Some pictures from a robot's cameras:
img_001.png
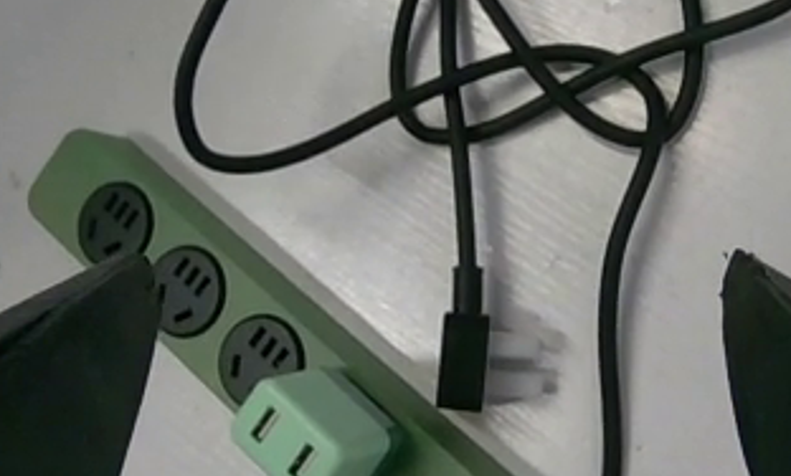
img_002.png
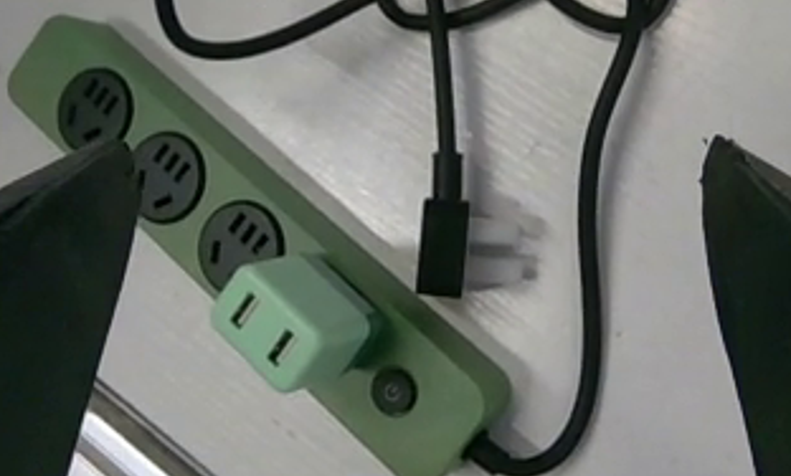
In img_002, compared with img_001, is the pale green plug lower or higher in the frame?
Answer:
higher
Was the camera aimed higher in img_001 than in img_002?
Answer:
yes
